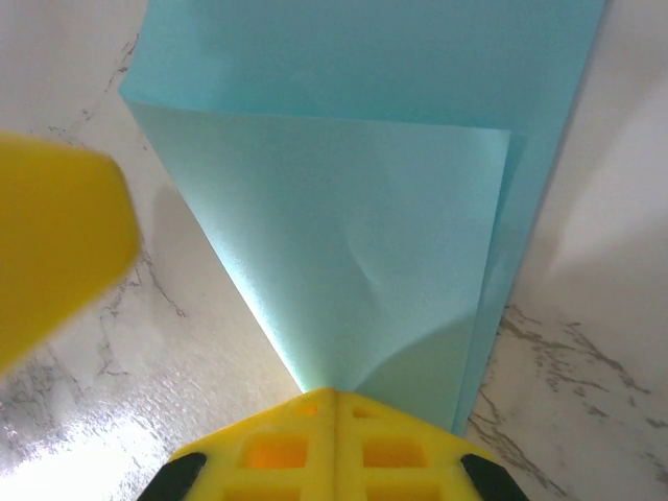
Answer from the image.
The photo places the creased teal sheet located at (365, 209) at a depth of 8.7 cm.
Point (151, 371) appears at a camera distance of 12.9 cm.
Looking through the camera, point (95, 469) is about 15.2 cm away.
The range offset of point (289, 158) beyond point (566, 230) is 2.7 cm.
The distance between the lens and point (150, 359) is 12.9 cm.
